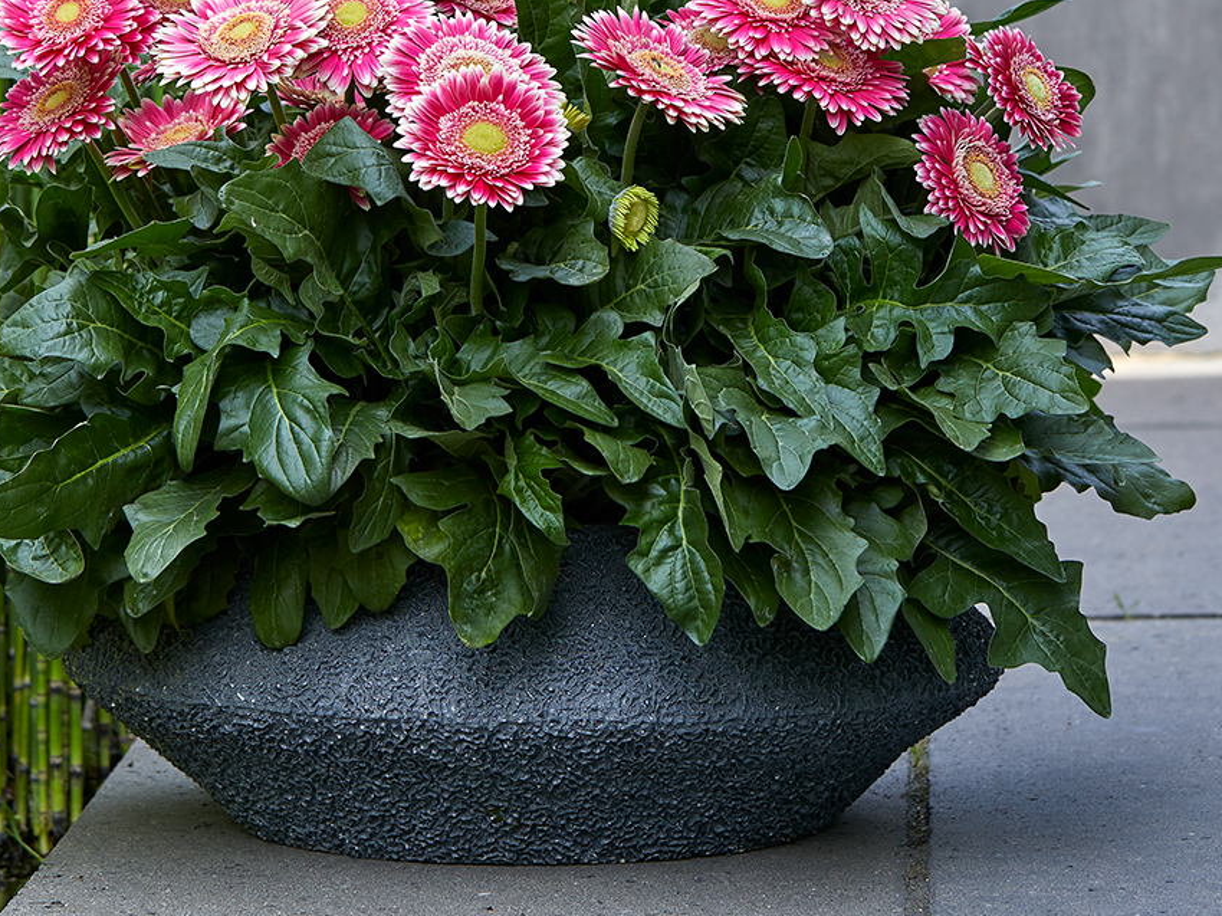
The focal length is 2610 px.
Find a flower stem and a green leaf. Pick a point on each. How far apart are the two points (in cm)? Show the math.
Flower stem: pixel (479, 259), depth ≈ 148.0 cm
Green leaf: pixel (76, 481), depth ≈ 147.2 cm
Offset in the image plane ≈ 25.9 cm
Depth offset = 148.0 − 147.2 = 0.8 cm
Distance = √(offset in the image plane² + depth offset²) = √(25.9² + 0.8²) = 25.9 cm
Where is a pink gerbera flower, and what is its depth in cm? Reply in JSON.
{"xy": [457, 56], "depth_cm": 145.9}
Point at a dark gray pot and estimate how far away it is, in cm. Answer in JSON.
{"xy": [534, 724], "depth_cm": 147.7}
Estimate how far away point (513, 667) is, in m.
1.483
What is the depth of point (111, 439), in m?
1.491
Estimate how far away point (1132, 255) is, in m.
1.562
